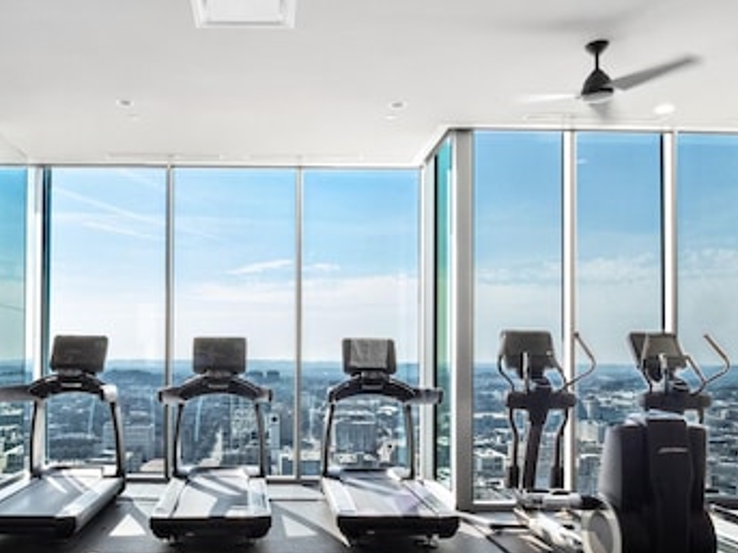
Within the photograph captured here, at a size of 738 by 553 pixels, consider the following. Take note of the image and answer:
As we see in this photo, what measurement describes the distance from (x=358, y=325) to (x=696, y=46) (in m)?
4.05

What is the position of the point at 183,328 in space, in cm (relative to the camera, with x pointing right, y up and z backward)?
(-214, -59, -740)

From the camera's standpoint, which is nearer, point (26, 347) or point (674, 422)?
point (674, 422)

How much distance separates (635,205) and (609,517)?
4190 millimetres

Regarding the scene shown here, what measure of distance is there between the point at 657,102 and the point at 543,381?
2.58m

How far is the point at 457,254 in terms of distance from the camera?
22.0 ft

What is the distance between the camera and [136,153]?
7067mm

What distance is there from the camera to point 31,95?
5377mm

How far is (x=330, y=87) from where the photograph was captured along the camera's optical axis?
218 inches

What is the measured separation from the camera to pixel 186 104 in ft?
18.8

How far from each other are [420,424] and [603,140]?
137 inches

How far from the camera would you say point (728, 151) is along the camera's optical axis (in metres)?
7.68

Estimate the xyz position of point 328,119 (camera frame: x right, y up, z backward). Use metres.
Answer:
(-0.41, 1.42, -6.31)

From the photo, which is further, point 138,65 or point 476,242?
point 476,242

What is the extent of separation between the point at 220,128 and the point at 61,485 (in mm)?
3711

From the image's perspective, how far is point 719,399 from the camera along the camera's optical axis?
7.24 metres

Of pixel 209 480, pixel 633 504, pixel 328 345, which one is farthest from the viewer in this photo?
pixel 328 345

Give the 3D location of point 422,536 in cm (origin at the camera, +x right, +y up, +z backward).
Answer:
(41, -207, -521)

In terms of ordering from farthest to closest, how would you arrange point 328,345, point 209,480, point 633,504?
point 328,345 → point 209,480 → point 633,504

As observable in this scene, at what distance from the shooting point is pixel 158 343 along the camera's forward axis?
7.31 metres

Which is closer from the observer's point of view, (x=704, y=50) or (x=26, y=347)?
(x=704, y=50)

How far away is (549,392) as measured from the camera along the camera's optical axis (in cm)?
595

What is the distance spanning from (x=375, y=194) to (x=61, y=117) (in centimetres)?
364
